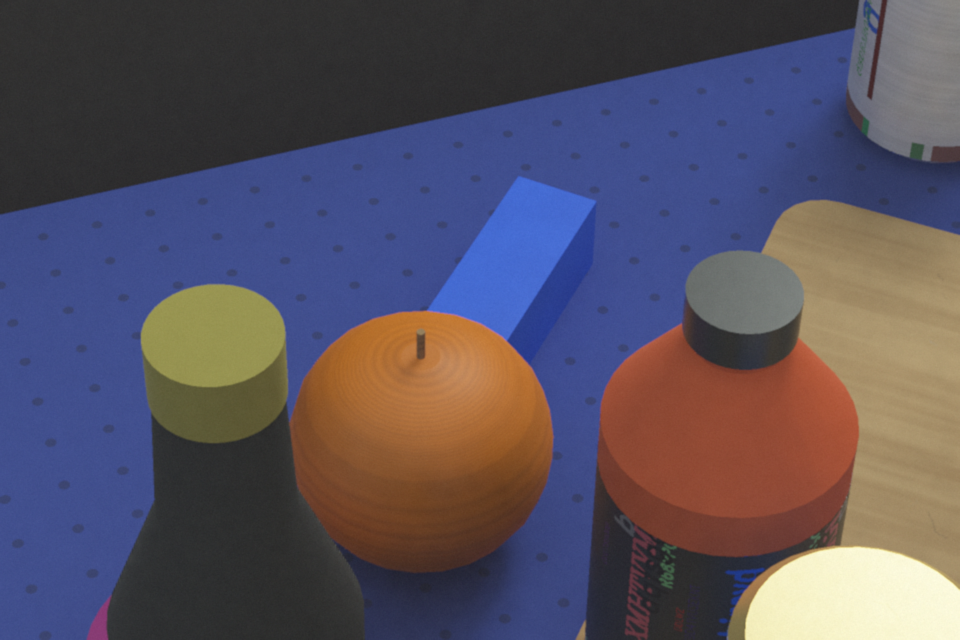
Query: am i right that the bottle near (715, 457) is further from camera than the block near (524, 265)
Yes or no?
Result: no
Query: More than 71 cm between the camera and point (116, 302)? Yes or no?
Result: yes
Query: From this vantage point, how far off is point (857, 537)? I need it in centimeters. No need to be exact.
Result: 82 cm
